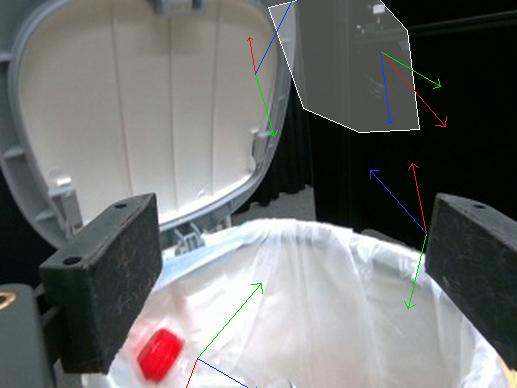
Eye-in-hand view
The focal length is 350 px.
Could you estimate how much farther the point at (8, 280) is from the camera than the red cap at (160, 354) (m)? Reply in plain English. From the viewpoint, the point at (8, 280) is farther than the red cap at (160, 354) by approximately 1.208 metres.
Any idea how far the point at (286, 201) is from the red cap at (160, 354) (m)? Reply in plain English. The distance separating the point at (286, 201) and the red cap at (160, 354) is roughly 1.632 metres.
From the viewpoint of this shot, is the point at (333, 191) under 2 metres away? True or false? True.
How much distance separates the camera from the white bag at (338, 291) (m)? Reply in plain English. The white bag at (338, 291) lies at roughly 0.277 metres from the camera.
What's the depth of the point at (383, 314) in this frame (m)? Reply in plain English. The camera sees the point at (383, 314) at a depth of 0.259 metres.
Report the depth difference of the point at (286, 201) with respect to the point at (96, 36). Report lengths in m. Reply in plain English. The depth gap between the point at (96, 36) and the farther point at (286, 201) is 1.677 metres.
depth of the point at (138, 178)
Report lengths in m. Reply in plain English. The range from the camera to the point at (138, 178) is 0.233 metres.
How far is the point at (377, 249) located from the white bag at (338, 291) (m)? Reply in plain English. The distance of the point at (377, 249) from the white bag at (338, 291) is about 0.052 metres.
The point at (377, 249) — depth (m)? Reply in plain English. The point at (377, 249) sits 0.250 metres from the camera.
